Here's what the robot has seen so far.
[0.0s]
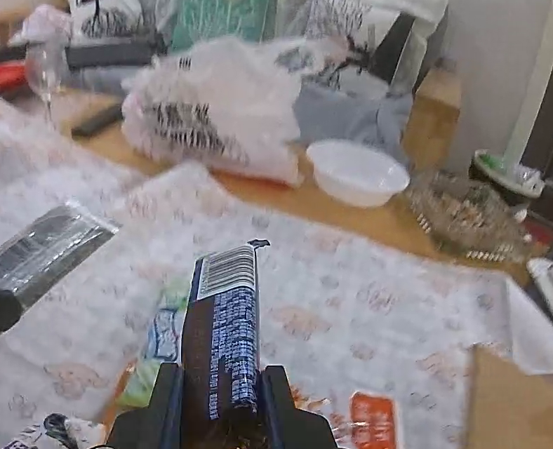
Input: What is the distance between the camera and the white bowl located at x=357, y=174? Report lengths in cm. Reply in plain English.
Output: Roughly 58.5 cm.
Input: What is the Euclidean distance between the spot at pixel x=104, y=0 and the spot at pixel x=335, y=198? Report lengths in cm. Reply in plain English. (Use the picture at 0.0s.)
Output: Looks like 176.1 cm.
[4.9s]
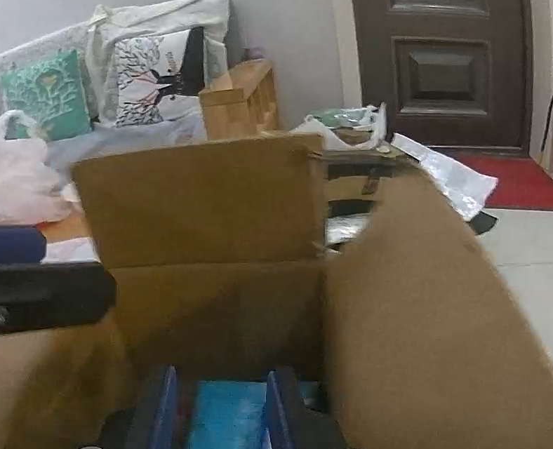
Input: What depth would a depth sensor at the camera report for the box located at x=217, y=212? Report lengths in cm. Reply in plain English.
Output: About 22.2 cm from the camera.
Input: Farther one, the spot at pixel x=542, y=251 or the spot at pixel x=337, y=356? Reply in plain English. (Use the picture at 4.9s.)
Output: The spot at pixel x=542, y=251, I'd say.
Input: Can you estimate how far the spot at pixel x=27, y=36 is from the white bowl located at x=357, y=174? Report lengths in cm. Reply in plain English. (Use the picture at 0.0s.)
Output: Somewhere around 176.5 cm.
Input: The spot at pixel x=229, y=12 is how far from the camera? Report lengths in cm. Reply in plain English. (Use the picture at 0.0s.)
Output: Maybe 153.4 cm.
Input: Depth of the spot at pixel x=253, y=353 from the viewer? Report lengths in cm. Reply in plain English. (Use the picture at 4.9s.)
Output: That's 26.6 cm.
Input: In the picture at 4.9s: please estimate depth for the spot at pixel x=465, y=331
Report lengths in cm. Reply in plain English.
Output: About 11.9 cm.
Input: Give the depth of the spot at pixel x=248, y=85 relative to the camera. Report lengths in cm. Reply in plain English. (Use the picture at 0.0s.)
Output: The camera is 48.2 cm from the spot at pixel x=248, y=85.
